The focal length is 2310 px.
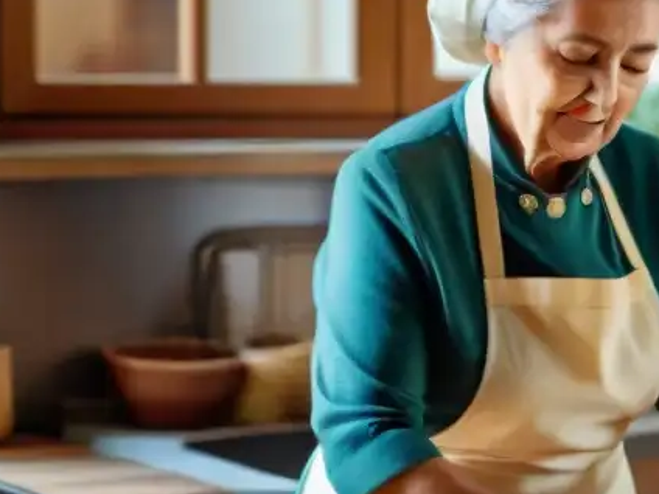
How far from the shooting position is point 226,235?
4108 mm

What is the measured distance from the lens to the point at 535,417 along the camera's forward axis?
8.55ft

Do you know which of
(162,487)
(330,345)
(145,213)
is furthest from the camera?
(145,213)

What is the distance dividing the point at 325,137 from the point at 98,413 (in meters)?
0.79

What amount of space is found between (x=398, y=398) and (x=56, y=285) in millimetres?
1673

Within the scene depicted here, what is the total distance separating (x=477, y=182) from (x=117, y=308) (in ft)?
5.11

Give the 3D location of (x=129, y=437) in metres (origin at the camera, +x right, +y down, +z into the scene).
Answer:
(-0.32, 0.30, 3.72)

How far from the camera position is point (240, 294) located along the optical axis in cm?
411

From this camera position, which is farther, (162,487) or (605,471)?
(162,487)

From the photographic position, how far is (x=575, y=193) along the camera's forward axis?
2607mm

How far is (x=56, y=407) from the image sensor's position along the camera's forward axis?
13.0 feet

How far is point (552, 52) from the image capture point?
2405mm

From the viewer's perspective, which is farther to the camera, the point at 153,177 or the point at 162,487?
the point at 153,177

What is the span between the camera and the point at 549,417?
2612 mm

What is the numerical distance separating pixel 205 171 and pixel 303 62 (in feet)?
1.75

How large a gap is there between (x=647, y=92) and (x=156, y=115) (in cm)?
101

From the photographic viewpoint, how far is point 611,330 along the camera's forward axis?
260 cm

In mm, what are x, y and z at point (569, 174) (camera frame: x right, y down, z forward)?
(269, -81, 2588)

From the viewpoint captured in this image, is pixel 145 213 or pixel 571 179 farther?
pixel 145 213

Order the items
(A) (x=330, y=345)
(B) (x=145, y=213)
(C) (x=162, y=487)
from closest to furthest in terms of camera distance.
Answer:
1. (A) (x=330, y=345)
2. (C) (x=162, y=487)
3. (B) (x=145, y=213)

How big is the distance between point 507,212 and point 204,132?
5.94 ft

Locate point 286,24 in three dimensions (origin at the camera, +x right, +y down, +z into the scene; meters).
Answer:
(-0.08, -0.43, 4.43)

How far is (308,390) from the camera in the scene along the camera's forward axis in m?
3.90
